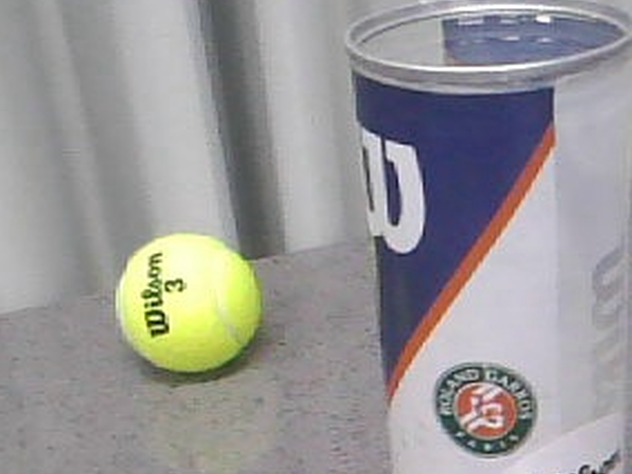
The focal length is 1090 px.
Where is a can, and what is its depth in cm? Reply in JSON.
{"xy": [490, 94], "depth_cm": 24.8}
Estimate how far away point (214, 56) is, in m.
0.617
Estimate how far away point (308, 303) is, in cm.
60.9
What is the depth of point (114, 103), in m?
0.603
